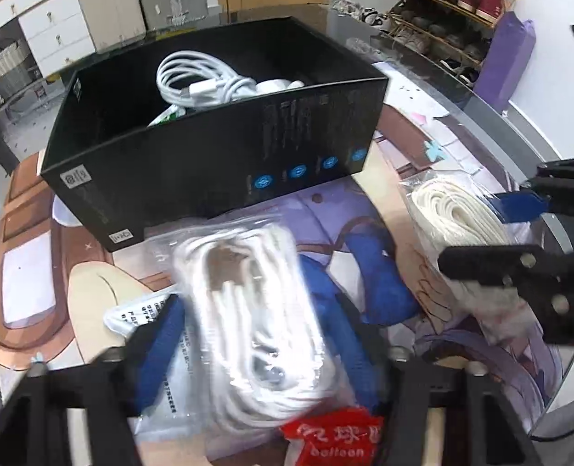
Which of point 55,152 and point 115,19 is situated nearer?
point 55,152

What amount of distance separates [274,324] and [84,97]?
0.638 feet

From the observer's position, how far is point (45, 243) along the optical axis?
143mm

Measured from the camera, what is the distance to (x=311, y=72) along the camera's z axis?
181 millimetres

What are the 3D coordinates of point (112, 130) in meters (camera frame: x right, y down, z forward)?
(-0.143, -0.086, 0.190)

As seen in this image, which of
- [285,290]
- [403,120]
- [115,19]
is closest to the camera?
[285,290]

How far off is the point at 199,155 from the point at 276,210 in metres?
0.060

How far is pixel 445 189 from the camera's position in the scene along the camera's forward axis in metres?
0.141

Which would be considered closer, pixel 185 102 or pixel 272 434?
pixel 272 434

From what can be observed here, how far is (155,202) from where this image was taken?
0.440ft

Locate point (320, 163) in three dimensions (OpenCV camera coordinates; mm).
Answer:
(20, -40, 160)

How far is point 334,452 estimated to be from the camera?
0.083 m

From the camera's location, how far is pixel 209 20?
41.0 centimetres

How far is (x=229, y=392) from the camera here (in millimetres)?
90

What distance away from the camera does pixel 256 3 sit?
5.225 ft

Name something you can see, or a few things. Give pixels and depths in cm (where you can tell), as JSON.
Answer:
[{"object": "red balloon packet", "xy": [333, 452], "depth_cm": 8.3}, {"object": "bagged white cord", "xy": [255, 315]}, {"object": "white sachet", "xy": [149, 315]}, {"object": "black box", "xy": [213, 159], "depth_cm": 12.7}]

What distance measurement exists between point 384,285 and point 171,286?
11.3 cm

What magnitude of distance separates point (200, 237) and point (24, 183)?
0.673ft
